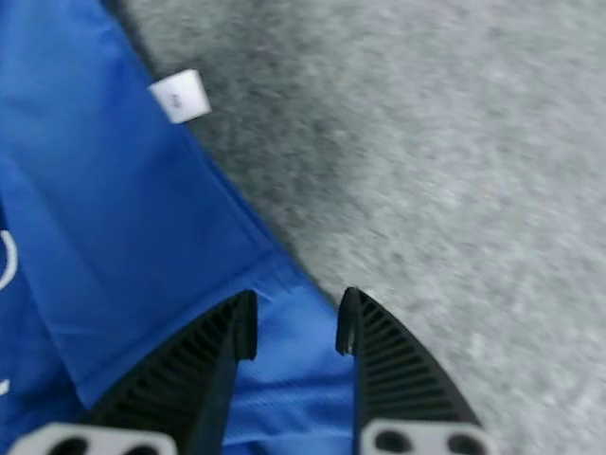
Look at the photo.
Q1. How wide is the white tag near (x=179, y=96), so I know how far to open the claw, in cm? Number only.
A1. 1.7

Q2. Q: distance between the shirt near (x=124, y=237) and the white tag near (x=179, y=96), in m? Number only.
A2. 0.056

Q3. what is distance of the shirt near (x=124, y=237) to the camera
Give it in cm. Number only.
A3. 15.4

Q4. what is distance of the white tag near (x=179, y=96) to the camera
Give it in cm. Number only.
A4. 16.0

